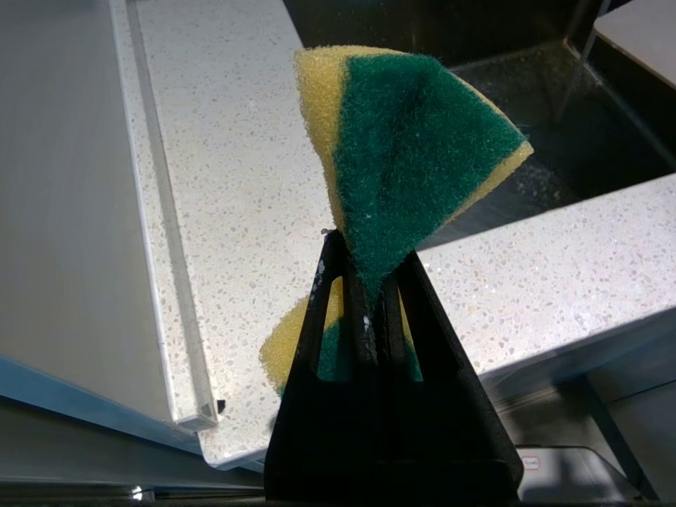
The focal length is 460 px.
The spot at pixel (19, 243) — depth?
roughly 15.2 centimetres
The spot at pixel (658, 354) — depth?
roughly 81.0 centimetres
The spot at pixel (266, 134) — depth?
roughly 41.0 centimetres
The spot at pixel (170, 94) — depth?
roughly 42.6 centimetres
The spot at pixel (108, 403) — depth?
roughly 18.2 centimetres
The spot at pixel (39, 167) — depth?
roughly 18.3 centimetres
